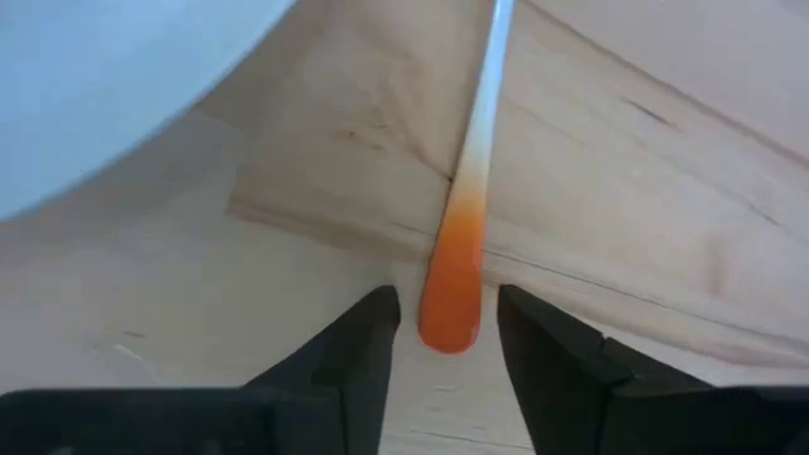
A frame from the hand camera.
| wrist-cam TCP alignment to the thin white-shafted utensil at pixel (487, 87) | 0.4 inches right, 2.1 inches up |
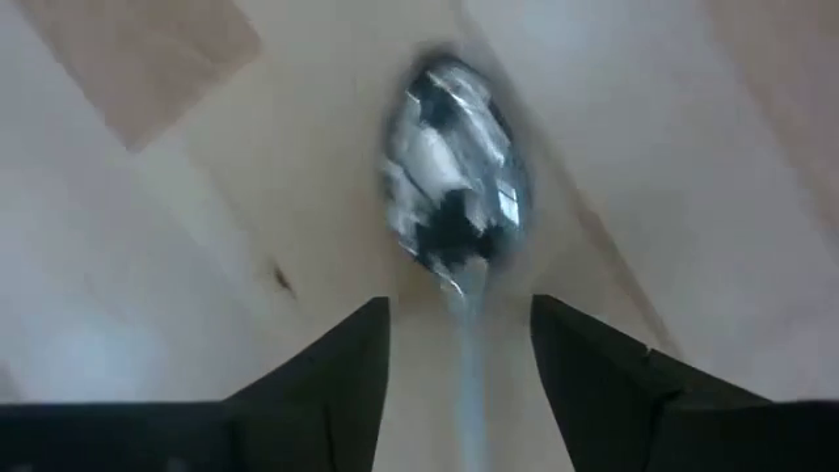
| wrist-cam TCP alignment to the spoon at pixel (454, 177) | 0.1 inches left, 1.3 inches up |
